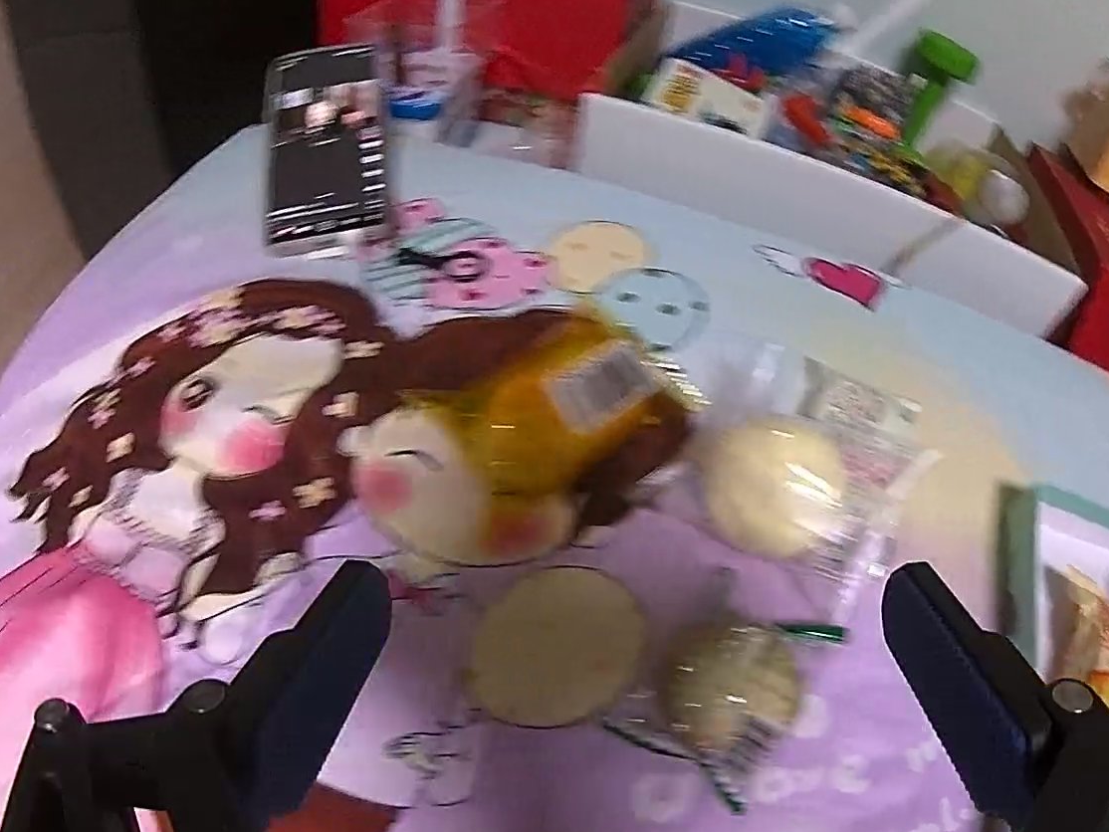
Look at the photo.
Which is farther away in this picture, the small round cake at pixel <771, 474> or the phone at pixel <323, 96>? The phone
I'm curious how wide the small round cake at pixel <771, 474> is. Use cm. 5.6 centimeters
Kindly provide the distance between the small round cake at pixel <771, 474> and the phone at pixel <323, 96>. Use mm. 348 millimeters
